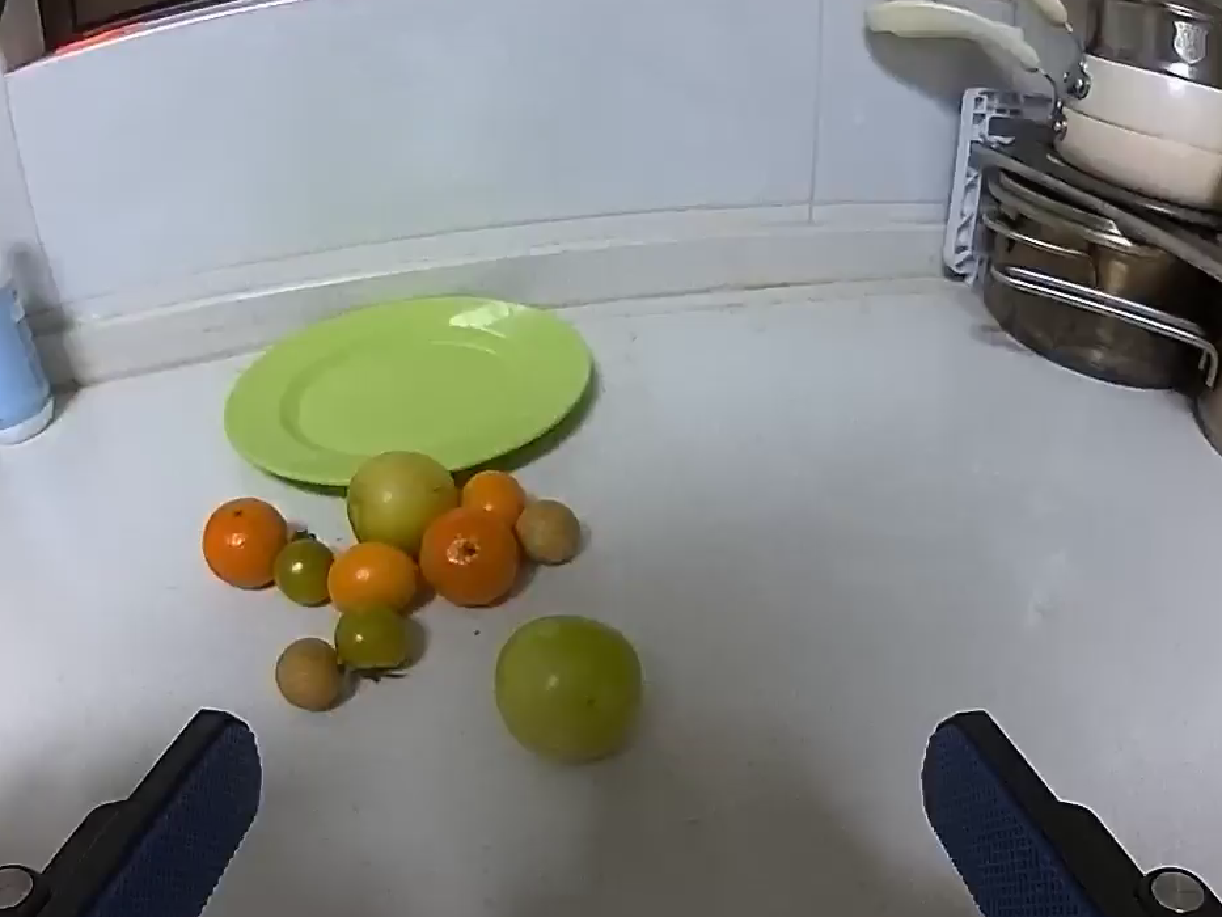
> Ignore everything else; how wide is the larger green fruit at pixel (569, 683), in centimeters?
4.7
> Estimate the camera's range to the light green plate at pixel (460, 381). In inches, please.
19.0
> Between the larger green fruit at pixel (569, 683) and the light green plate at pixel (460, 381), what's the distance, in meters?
0.273
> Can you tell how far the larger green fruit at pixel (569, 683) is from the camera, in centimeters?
24.8
